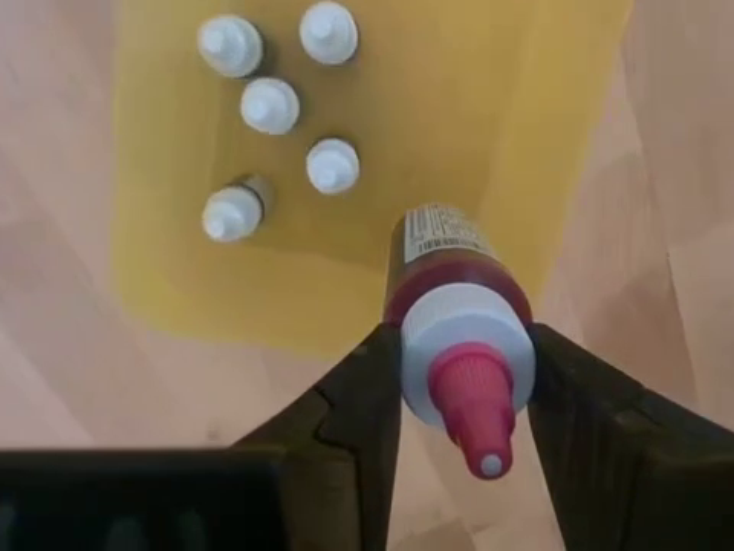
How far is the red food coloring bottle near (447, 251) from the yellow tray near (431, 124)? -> ~3.9 inches
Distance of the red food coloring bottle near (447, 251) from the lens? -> ~4.3 inches
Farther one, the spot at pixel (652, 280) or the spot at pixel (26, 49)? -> the spot at pixel (652, 280)
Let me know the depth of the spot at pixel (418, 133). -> ~7.6 inches
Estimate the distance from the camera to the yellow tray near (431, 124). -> ~7.6 inches
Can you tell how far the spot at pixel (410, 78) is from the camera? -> ~7.4 inches
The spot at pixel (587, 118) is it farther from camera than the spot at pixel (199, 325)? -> no
